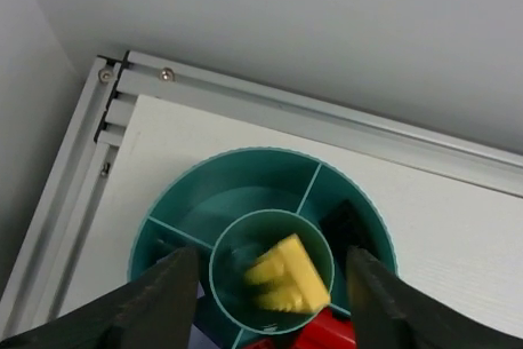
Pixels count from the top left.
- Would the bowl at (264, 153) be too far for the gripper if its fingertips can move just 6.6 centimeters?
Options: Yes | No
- Yes
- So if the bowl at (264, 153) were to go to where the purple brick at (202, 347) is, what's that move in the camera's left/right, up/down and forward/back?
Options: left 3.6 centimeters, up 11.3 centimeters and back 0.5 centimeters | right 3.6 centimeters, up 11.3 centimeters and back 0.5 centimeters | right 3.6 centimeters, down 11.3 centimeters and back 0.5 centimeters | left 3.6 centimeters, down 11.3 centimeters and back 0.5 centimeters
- left 3.6 centimeters, down 11.3 centimeters and back 0.5 centimeters
